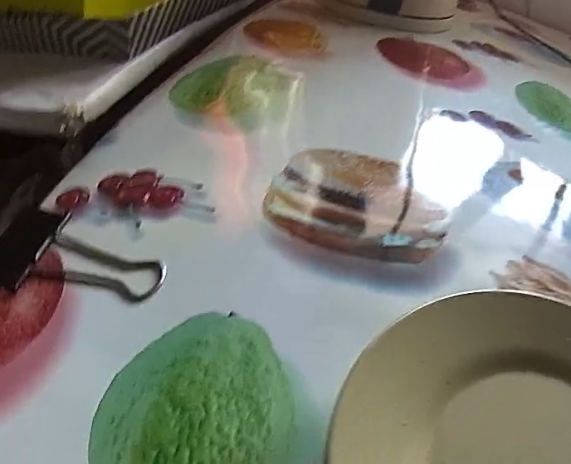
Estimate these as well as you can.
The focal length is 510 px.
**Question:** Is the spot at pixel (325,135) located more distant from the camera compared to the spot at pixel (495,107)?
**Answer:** No

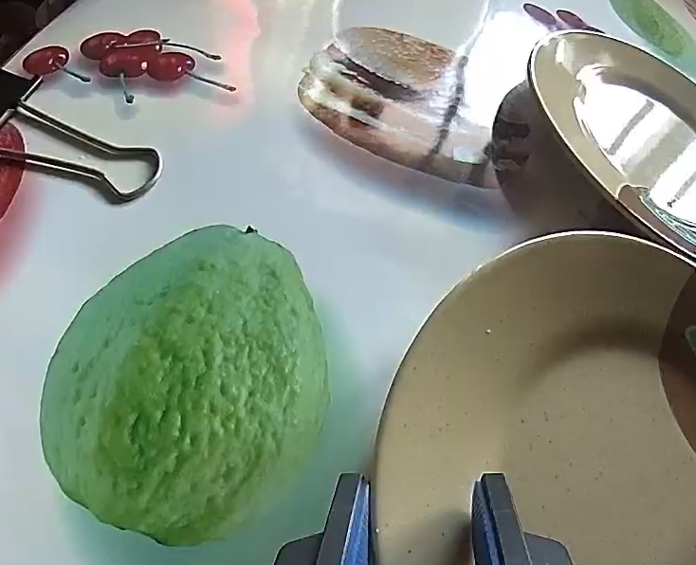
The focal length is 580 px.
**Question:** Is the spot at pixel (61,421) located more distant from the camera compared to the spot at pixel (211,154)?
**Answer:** No

